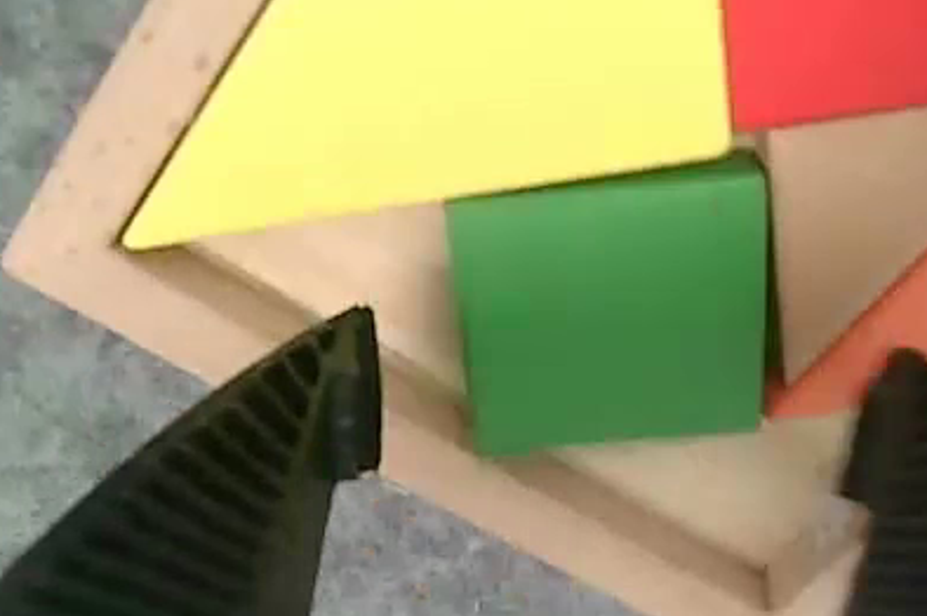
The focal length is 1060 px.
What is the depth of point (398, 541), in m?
0.168
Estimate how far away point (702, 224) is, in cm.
13.6
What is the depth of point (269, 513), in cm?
9.4
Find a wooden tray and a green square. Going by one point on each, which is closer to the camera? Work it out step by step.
Wooden tray: pixel (723, 537), depth ~ 16.7 cm
Green square: pixel (612, 295), depth ~ 14.1 cm
Depths: 14.1 < 16.7
Answer: green square
